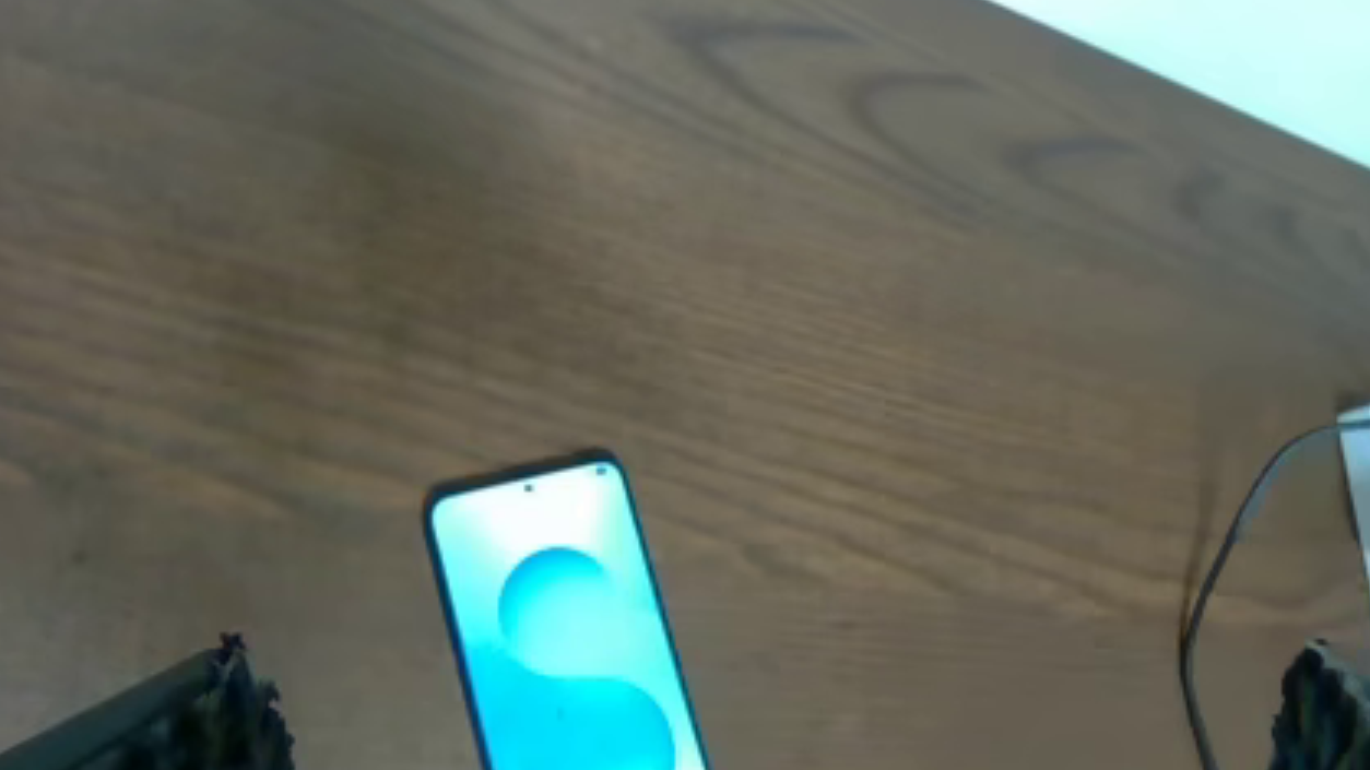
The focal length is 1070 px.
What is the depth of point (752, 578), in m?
0.427
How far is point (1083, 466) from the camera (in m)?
0.536
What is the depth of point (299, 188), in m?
0.390
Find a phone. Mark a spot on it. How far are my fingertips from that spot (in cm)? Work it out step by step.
Where the fingertips would meet: at (777, 725), depth ≈ 9.5 cm
Phone: at (588, 735), depth ≈ 36.6 cm
Ahead = object depth - fingertip depth = 36.6 - 9.5 = 27.1 cm
Right of the fingertips ≈ -6.8 cm
Down from the fingertips ≈ 10.0 cm
Straight-line distance = √(ahead² + right² + down²) = √(27.1² + (-6.8)² + 10.0²) = 29.7 cm
